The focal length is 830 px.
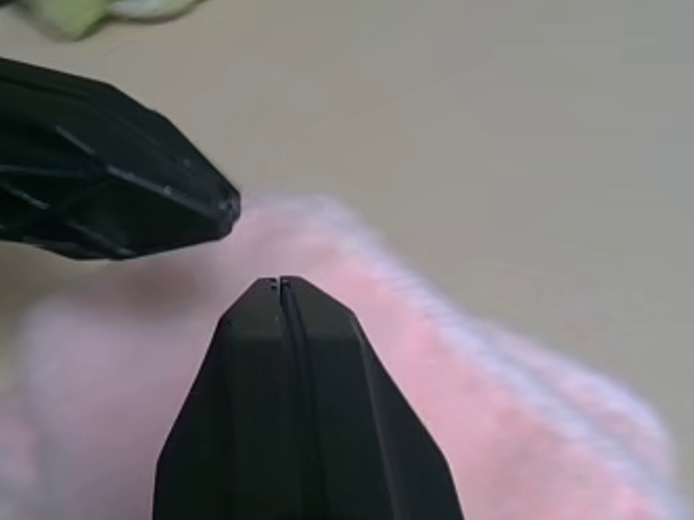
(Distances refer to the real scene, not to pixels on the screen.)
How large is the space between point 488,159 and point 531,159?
0.050ft

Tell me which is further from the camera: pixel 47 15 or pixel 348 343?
pixel 47 15

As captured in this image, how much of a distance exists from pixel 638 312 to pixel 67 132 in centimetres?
18.4

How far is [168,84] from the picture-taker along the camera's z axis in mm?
343

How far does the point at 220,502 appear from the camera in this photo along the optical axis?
8.4 centimetres

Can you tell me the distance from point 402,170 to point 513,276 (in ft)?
0.201

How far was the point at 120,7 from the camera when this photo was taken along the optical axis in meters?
0.367

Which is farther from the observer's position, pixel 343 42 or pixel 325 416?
pixel 343 42

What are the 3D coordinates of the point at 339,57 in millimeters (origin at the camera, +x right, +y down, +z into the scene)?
(-4, -87, 358)

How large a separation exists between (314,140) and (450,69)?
73 millimetres

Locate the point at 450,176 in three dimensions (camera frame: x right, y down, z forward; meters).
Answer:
(0.036, -0.030, 0.303)

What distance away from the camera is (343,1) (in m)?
0.391

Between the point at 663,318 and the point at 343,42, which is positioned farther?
the point at 343,42

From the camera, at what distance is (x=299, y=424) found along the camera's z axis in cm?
9.1

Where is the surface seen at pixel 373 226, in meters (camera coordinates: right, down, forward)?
(0.008, -0.011, 0.285)

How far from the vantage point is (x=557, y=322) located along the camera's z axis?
256 millimetres

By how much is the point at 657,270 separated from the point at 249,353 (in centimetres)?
20.2

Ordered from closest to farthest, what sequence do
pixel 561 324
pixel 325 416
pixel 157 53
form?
pixel 325 416 < pixel 561 324 < pixel 157 53

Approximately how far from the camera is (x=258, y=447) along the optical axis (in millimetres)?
87

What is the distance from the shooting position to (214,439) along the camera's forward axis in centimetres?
9.2

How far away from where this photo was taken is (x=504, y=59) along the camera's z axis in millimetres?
356

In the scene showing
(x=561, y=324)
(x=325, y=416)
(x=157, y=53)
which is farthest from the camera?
(x=157, y=53)

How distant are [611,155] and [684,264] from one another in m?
0.055
